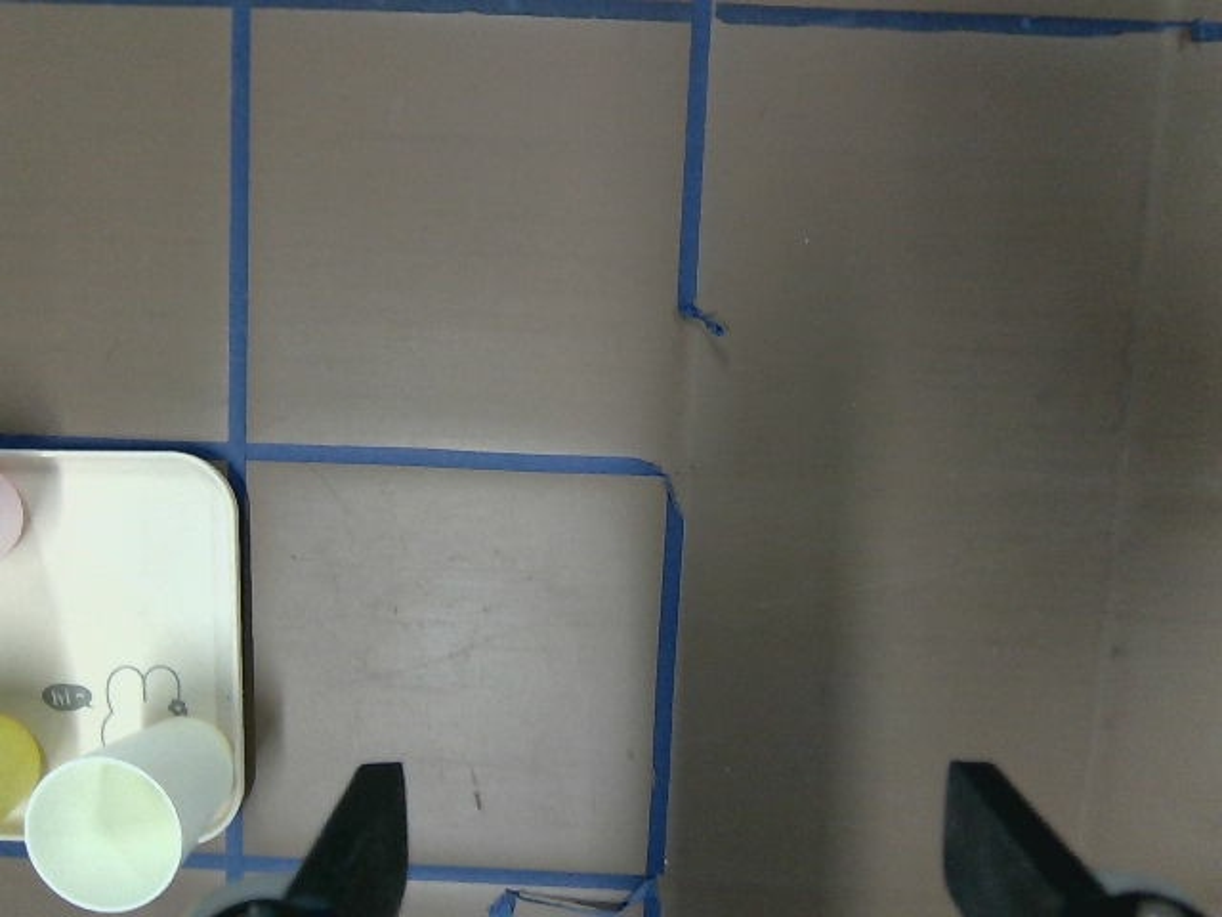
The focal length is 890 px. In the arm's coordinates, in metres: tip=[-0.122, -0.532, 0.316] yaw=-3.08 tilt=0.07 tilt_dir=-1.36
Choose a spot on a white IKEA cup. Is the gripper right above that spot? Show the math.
White IKEA cup: pixel (121, 812)
Where the gripper would land: (649, 539)
Gap right in the picture: about -0.291 m
Gap up in the picture: about -0.142 m
Picture right, in the arm's axes = (cos(yaw), sin(yaw)) = (cos(-3.08), sin(-3.08)) = (-0.998, -0.062)
Picture up, in the arm's axes = (-sin(yaw), cos(yaw)) = (0.062, -0.998)
Move = gap right * picture right + gap up * picture up = -0.291 * (-0.998, -0.062) + (-0.142) * (0.062, -0.998) = (0.282, 0.160) m
Goal = tip + move = (-0.122, -0.532) + (0.282, 0.160) = (0.160, -0.372) m
Length of the move = sqrt(0.282^2 + 0.160^2) = 0.324 m
Lined up (within 0.02 m)? 0.324 >= 0.02, so no
